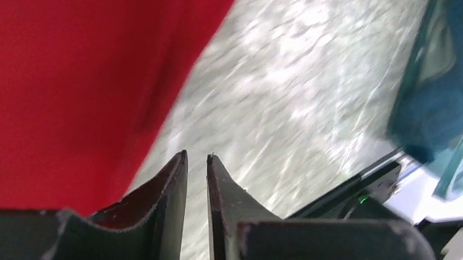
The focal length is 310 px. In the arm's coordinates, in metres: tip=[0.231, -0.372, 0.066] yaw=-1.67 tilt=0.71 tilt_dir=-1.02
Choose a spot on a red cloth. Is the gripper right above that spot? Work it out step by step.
Red cloth: pixel (84, 27)
Where the gripper would land: (155, 123)
Gap right in the image ~ -0.031 m
Gap up in the image ~ 0.058 m
Image right, in the arm's axes = (cos(yaw), sin(yaw)) = (cos(-1.67), sin(-1.67)) = (-0.099, -0.995)
Image up, in the arm's axes = (-sin(yaw), cos(yaw)) = (0.995, -0.099)
Move = gap right * image right + gap up * image up = -0.031 * (-0.099, -0.995) + 0.058 * (0.995, -0.099) = (0.061, 0.025) m
Target = tip + move = (0.231, -0.372) + (0.061, 0.025) = (0.292, -0.347) m
Length of the move = sqrt(0.061**2 + 0.025**2) = 0.066 m
Lined up (within 0.02 m)? 0.066 >= 0.02, so no
